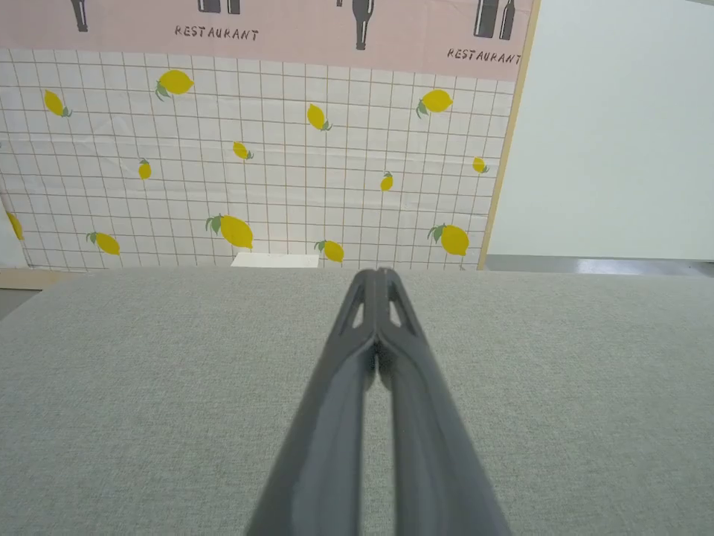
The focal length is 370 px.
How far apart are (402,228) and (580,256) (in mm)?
735

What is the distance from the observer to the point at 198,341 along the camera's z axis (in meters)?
0.329

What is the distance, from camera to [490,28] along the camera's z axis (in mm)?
780

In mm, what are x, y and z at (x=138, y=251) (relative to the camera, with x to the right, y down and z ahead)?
(-595, -46, 989)

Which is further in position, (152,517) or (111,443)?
(111,443)

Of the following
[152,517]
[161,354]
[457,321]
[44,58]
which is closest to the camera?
[152,517]

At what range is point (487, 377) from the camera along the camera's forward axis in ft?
0.979

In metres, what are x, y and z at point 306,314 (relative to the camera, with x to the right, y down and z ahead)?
(-0.050, 0.047, 0.368)

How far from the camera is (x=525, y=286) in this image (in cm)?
45.6

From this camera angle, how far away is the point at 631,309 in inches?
16.21

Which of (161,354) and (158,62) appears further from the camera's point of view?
(158,62)

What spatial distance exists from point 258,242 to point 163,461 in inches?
31.36

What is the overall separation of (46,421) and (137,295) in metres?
0.172

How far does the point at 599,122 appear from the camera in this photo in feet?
3.484

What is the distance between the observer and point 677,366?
0.319 m

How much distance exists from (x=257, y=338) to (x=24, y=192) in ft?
3.188

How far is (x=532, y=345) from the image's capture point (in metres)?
0.337

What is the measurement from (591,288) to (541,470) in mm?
317

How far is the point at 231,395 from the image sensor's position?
0.274 meters

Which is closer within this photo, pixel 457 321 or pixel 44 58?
pixel 457 321

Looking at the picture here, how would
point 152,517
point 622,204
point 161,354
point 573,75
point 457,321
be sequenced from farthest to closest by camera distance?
point 622,204
point 573,75
point 457,321
point 161,354
point 152,517

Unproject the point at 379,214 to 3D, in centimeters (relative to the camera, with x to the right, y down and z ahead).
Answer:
(6.2, -14.5, 96.3)

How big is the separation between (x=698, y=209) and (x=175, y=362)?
166.4 centimetres
